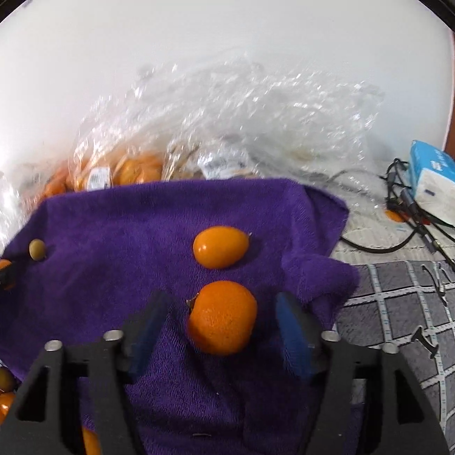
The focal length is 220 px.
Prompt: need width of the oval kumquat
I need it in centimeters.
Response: The oval kumquat is roughly 4.1 cm across.

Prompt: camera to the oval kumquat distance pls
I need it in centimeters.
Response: The oval kumquat is at a depth of 15.0 cm.

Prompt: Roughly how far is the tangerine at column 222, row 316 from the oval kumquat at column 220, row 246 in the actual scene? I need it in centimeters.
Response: Straight-line distance, the tangerine to the oval kumquat: 5.9 cm.

